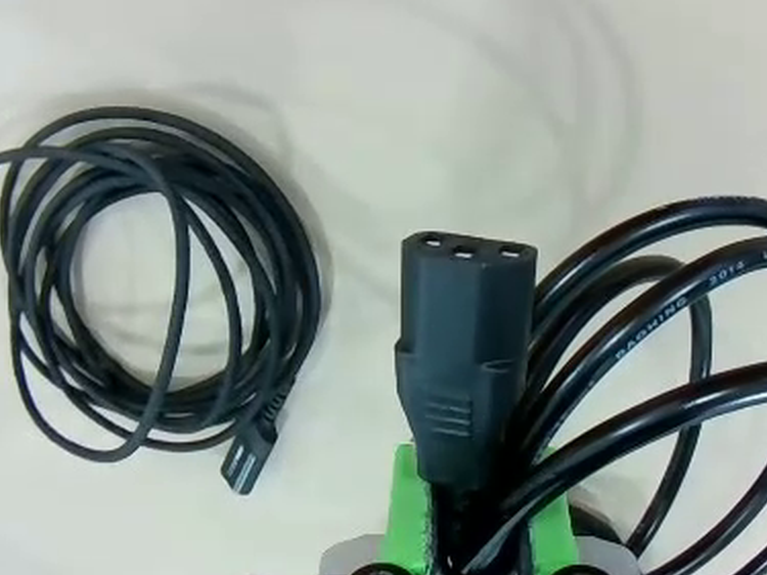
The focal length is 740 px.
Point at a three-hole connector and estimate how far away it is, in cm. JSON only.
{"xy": [455, 340], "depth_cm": 11.9}
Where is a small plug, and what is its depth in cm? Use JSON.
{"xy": [250, 457], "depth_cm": 29.1}
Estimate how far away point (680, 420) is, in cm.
12.2
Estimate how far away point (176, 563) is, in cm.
33.4
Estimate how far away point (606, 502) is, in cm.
31.6
